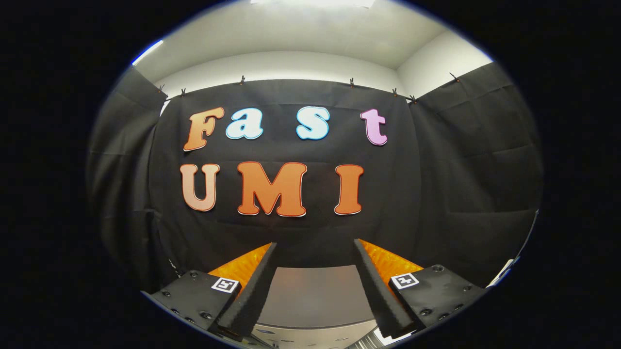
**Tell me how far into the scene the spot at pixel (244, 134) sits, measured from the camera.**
0.781 metres

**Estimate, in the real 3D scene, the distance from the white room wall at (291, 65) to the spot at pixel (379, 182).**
1.426 metres

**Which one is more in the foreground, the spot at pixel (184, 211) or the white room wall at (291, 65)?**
the spot at pixel (184, 211)

